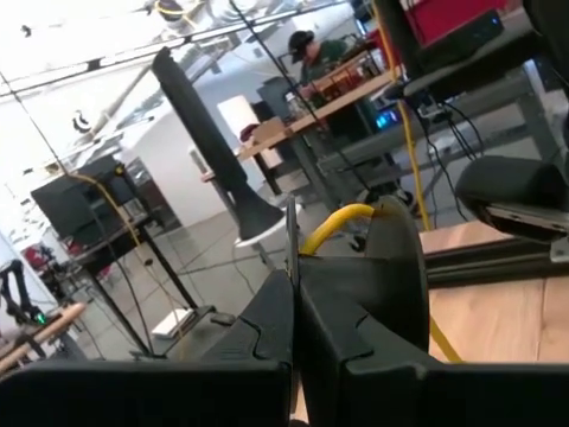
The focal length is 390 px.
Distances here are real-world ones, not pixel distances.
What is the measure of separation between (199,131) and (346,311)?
6.049 feet

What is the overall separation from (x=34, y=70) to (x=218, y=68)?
2.302 metres

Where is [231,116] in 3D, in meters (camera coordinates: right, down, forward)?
(-0.670, -1.213, 4.809)

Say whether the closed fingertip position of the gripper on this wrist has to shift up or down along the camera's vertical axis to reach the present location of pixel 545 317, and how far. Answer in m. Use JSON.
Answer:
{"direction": "down", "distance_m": 0.089}

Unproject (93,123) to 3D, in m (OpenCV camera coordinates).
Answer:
(-2.402, -1.122, 4.661)

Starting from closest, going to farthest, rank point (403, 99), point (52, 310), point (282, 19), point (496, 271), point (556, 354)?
1. point (556, 354)
2. point (496, 271)
3. point (403, 99)
4. point (52, 310)
5. point (282, 19)

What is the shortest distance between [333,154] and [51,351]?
2133 mm

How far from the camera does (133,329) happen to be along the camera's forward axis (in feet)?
8.888

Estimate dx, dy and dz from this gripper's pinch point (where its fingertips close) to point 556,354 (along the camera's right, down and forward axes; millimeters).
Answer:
(250, 111, 260)

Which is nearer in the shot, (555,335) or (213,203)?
(555,335)

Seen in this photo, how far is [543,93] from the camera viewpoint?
5.742ft

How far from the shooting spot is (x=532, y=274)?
18.69 inches

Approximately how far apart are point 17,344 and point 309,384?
2324mm

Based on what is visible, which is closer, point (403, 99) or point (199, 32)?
point (403, 99)

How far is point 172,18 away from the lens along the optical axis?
4.309 meters

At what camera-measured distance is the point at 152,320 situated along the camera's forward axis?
3.197 m

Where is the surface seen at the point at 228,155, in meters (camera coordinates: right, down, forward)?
(-0.277, -0.279, 1.861)

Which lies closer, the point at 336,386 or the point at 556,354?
the point at 336,386

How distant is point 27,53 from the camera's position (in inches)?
132.17

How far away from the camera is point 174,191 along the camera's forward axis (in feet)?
17.364

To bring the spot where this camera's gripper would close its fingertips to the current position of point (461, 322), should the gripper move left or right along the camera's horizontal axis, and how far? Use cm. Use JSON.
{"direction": "right", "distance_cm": 20.9}

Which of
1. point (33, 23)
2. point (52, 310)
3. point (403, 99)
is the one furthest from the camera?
point (33, 23)

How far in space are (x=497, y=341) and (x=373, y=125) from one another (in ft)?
7.257

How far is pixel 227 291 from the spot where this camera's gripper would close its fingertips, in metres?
3.311

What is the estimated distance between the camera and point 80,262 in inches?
95.75

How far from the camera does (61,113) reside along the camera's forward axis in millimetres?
4273

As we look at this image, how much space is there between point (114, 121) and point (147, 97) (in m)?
0.538
